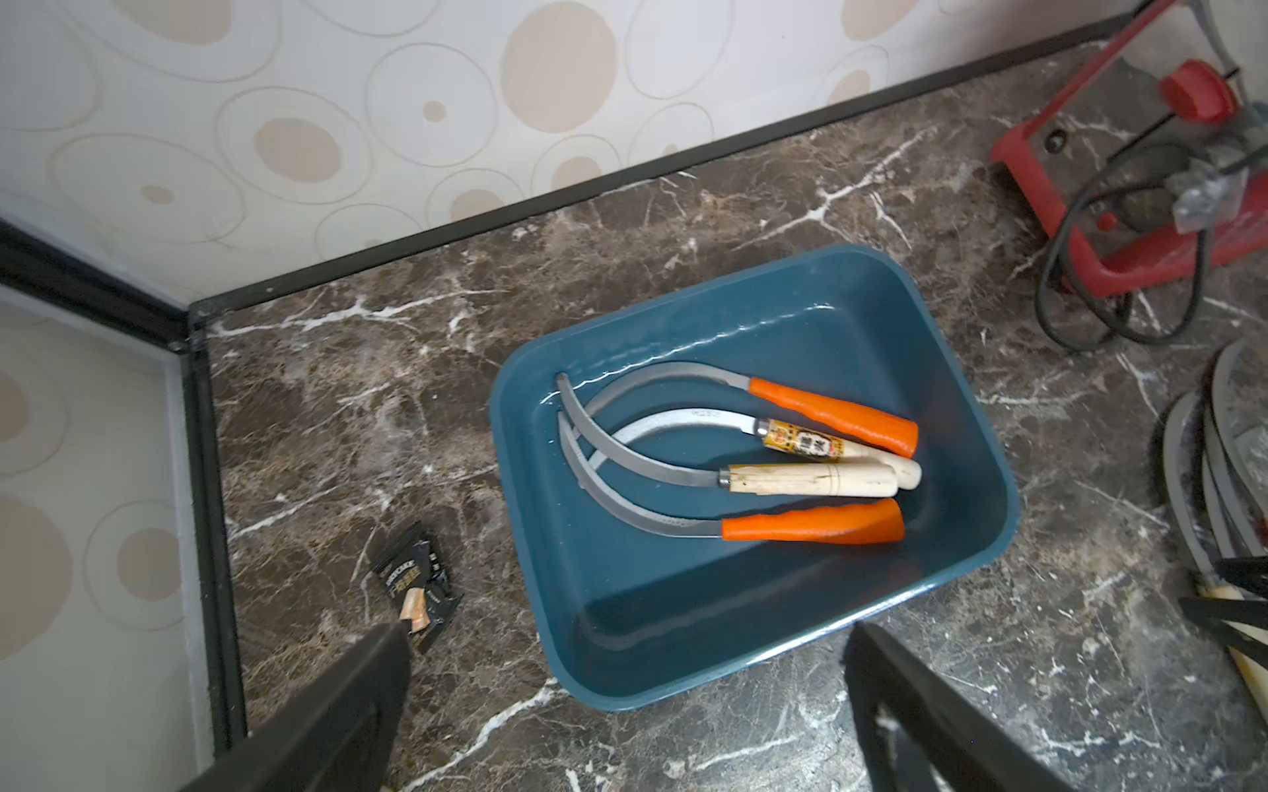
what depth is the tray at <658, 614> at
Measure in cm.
35.1 centimeters.

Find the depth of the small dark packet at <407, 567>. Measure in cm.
34.5 centimeters.

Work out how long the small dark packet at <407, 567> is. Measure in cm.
7.6 centimeters.

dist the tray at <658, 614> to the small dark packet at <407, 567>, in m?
0.199 meters.

